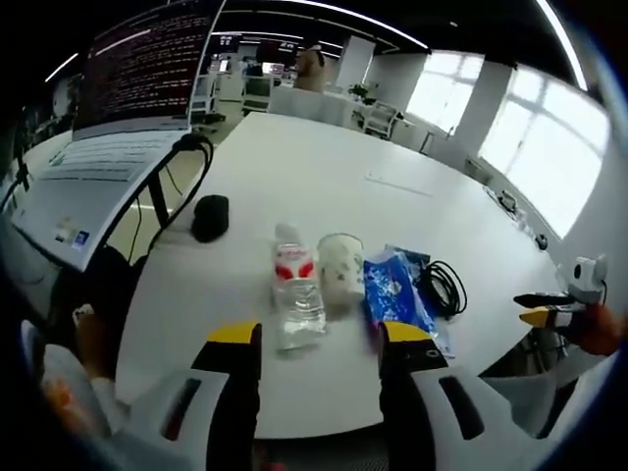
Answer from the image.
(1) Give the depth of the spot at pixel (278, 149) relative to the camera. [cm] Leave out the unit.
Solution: 59.6
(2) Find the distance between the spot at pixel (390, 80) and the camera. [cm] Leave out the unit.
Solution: 419.4
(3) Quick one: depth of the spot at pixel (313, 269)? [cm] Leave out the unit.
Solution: 24.0
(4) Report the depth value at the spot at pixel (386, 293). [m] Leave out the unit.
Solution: 0.272
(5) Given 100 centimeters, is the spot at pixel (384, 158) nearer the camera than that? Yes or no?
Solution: Yes.
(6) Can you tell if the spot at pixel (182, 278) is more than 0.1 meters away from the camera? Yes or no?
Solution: Yes.
